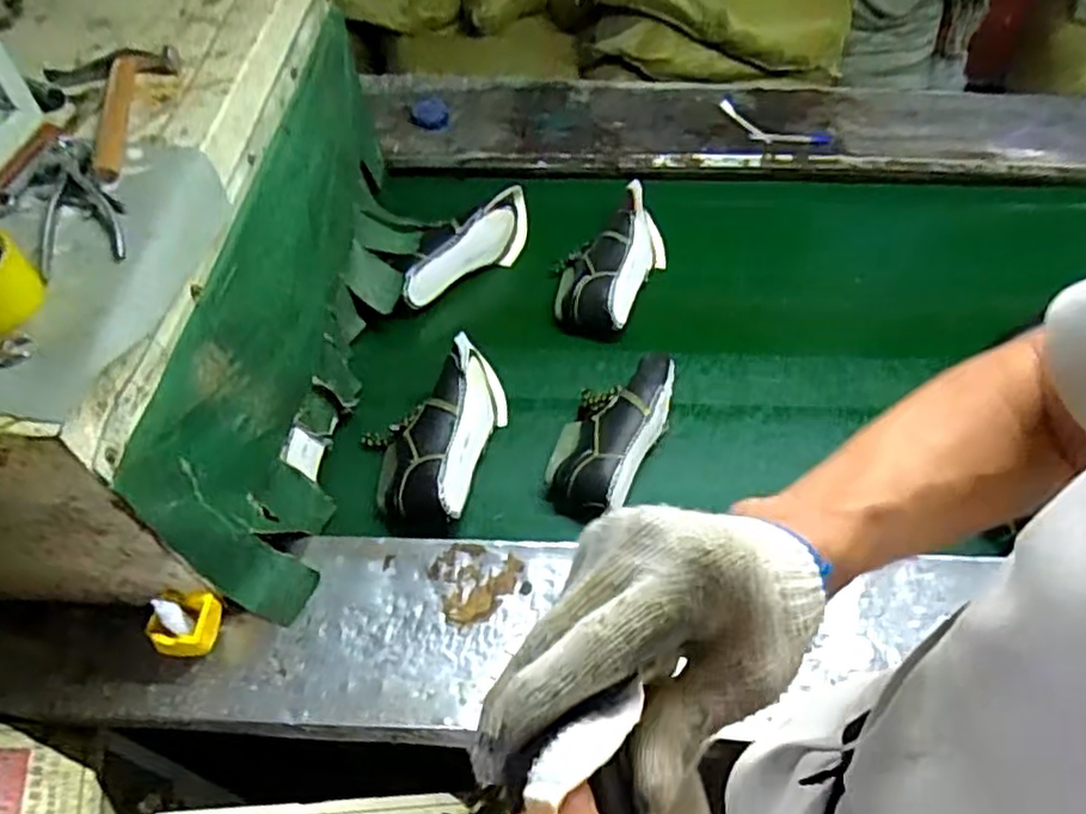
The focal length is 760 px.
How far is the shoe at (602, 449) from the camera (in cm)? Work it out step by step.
Opposite edges: (655, 353), (567, 518)
Real size parallel to the image plane ≈ 25.6 cm
Apparent size = √((655 - 567)² + (518 - 353)²) = 187 px
Depth = focal length × real size / apparent size = 760 × 25.6 / 187 = 104.0 cm
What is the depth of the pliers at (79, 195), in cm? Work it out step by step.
Opposite edges: (51, 150), (51, 277)
Real size parallel to the image plane ≈ 12.3 cm
Apparent size = 277 - 150 = 127 px
Depth = focal length × real size / apparent size = 760 × 12.3 / 127 = 73.6 cm
